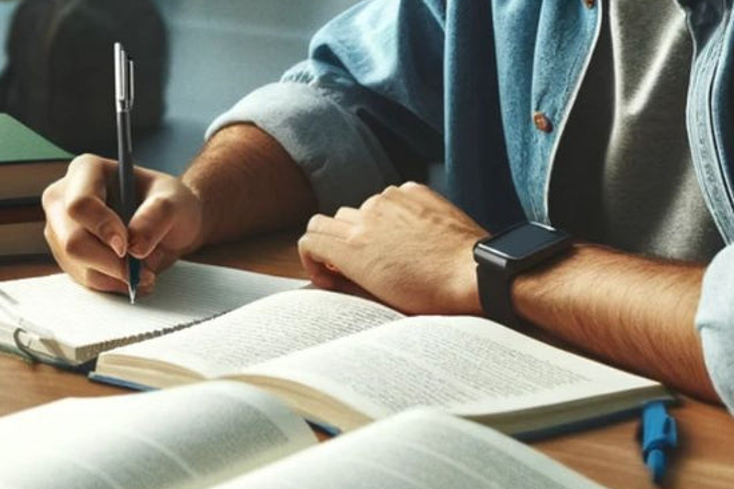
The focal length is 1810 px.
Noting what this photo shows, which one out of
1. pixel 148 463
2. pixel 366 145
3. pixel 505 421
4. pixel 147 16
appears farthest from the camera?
pixel 147 16

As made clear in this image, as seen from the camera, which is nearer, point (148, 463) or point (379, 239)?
point (148, 463)

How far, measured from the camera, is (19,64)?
15.3ft

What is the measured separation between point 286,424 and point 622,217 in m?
0.68

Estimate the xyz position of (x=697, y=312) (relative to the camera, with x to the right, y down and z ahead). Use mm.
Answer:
(211, 44, 1181)

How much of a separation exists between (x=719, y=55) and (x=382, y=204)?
0.94 ft

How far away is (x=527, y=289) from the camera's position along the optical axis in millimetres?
1290

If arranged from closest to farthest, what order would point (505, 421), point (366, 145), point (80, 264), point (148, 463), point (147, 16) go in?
1. point (148, 463)
2. point (505, 421)
3. point (80, 264)
4. point (366, 145)
5. point (147, 16)

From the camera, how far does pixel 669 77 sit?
1520mm

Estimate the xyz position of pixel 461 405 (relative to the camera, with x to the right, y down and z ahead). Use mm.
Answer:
(56, 97, 1088)

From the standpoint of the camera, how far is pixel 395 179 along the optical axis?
1692mm

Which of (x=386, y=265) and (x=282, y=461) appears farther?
(x=386, y=265)

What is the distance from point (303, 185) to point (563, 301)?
40cm

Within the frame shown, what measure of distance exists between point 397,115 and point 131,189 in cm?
39

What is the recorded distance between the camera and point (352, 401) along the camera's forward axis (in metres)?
1.05

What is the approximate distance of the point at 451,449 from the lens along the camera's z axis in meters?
0.92

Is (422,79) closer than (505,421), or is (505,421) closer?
(505,421)

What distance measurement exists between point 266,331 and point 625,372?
24cm

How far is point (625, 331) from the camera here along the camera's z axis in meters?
1.22

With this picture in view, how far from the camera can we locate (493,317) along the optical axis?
4.30ft

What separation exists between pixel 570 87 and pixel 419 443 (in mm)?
723

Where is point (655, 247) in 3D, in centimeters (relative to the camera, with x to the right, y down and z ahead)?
(25, 0, 158)

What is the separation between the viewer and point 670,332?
120 centimetres
